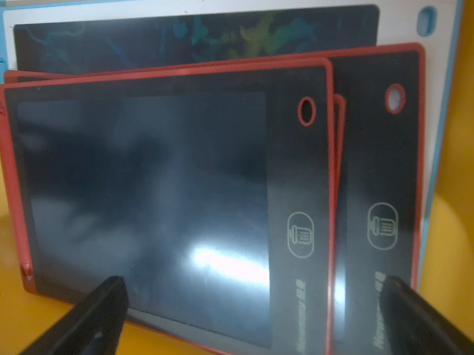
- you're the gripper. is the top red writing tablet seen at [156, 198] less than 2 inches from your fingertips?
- no
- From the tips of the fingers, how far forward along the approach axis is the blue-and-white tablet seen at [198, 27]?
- Approx. 2.9 inches.
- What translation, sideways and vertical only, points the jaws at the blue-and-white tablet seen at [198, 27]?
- Move 1.2 inches to the left and 3.0 inches up.
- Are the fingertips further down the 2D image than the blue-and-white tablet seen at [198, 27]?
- Yes.
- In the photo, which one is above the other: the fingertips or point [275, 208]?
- In the photo, point [275, 208] is above the fingertips.
